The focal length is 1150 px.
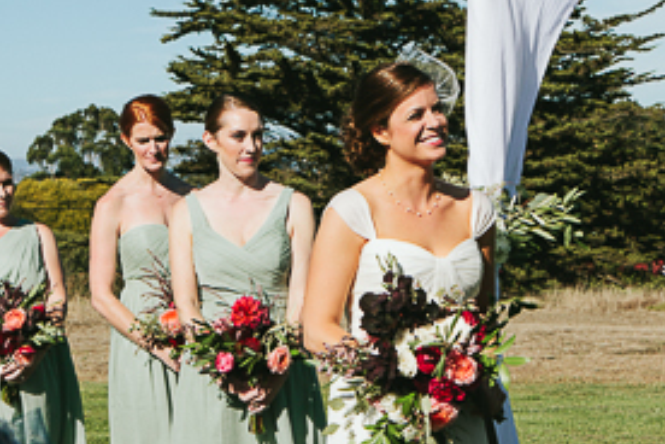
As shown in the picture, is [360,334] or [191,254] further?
[191,254]

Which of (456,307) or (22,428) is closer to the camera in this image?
(22,428)

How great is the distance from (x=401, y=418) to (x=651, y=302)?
84.3ft

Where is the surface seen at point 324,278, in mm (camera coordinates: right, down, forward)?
(-31, 220, 4556)

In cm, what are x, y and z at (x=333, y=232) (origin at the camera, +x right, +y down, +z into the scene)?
(1, 4, 451)

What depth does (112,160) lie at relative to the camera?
79780 millimetres

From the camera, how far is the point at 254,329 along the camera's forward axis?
5.48m

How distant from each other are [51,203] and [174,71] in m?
19.3

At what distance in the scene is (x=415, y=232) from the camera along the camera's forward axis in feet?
15.0

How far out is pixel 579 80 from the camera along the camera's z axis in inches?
1360

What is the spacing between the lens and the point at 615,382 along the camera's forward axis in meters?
15.4

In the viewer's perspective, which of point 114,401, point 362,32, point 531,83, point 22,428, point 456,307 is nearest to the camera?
point 22,428

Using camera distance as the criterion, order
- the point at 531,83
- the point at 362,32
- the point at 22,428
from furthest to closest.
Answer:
1. the point at 362,32
2. the point at 531,83
3. the point at 22,428

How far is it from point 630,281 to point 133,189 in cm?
3057

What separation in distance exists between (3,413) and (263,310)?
3.58 m

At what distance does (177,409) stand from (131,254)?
948 mm

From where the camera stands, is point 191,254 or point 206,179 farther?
point 206,179

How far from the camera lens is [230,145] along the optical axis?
5822 mm

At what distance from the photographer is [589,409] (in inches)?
511

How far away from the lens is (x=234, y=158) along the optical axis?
5.82 metres

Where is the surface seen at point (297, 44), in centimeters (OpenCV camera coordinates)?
(-109, -550, 3538)

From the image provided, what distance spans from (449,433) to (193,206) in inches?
82.7

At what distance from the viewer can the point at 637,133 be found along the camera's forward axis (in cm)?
3586
